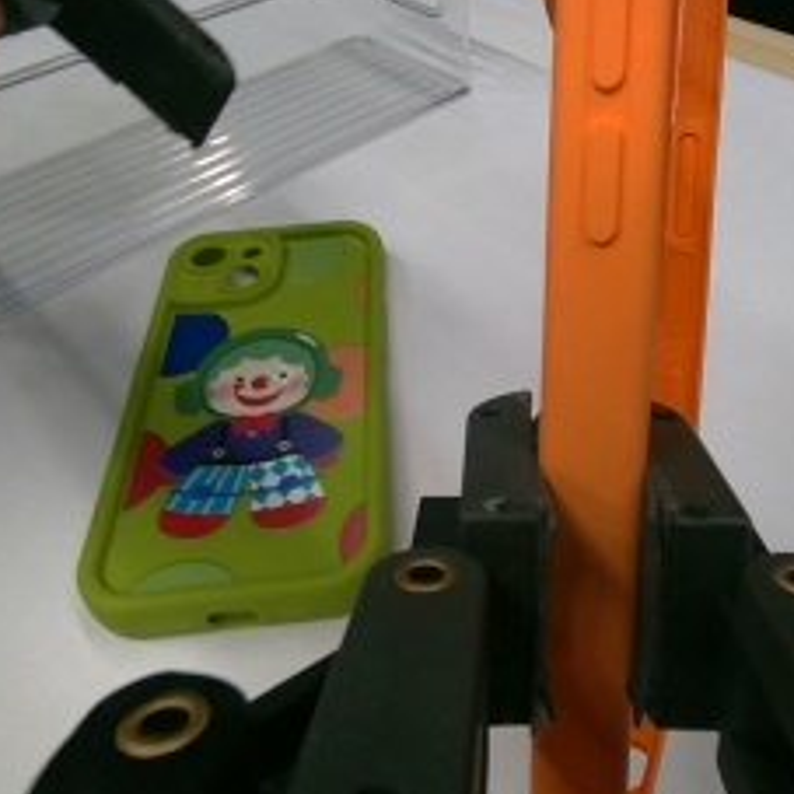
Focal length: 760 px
1. I'd like to know the width of the green case near (236, 540).
7.4 cm wide.
2. What distance is the green case near (236, 540) from the camera at?
That's 18.9 cm.
